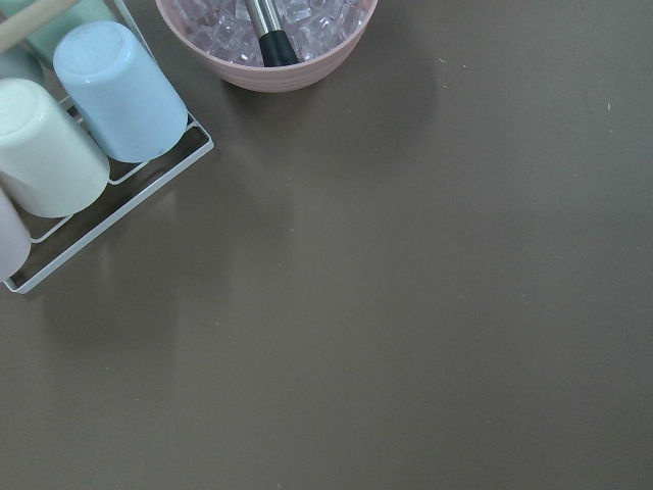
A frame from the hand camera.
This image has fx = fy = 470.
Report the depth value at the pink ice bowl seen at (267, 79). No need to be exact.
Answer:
40 cm
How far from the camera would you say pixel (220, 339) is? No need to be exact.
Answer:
43 cm
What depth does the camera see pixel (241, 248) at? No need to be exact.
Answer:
45 cm
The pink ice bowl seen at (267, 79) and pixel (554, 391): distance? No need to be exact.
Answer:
37 cm
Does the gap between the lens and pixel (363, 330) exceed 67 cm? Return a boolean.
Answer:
false
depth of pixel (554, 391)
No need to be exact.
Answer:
43 cm
